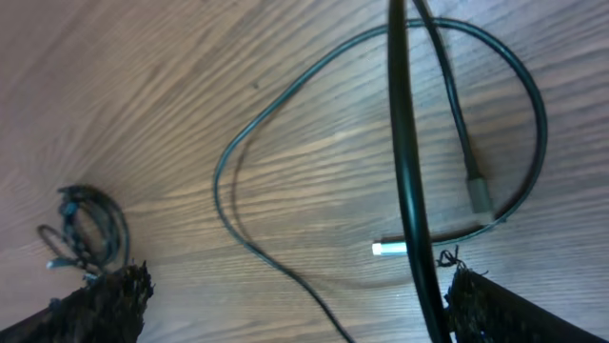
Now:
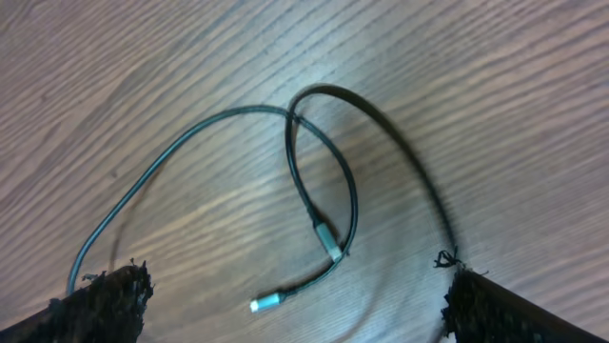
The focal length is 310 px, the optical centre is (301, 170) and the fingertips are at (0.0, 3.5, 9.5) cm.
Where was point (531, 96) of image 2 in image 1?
out of view
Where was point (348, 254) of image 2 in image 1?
[503, 222]
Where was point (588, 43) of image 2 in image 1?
out of view
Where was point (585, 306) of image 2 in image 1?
out of view
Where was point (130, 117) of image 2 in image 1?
[281, 24]
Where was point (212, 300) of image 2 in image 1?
[330, 232]
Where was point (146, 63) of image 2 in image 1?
out of view
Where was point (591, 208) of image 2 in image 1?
out of view
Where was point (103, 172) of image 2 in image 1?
[245, 82]
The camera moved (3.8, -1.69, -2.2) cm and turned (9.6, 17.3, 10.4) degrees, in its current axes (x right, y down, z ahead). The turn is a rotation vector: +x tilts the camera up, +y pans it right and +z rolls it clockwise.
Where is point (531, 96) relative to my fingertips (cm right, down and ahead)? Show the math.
Match in image 1: out of view, so can't triangulate
Estimated depth ~ 21.1 cm
Right of the camera ~ 15.9 cm
Down from the camera ~ -5.1 cm
From the fingertips = (right, down, depth) - fingertips = (15.9, -5.1, 21.1) - (0.0, 3.5, 9.5) = (15.9, -8.6, 11.6) cm
Would closing now pinch that exact spot? no
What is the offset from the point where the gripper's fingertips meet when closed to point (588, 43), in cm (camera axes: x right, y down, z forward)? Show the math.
Match in image 1: out of view, so can't triangulate
Estimated depth ~ 20.2 cm
Right of the camera ~ 18.9 cm
Down from the camera ~ -8.3 cm
From the fingertips = (right, down, depth) - fingertips = (18.9, -8.3, 20.2) - (0.0, 3.5, 9.5) = (18.9, -11.8, 10.7) cm
Would closing now pinch that exact spot? no
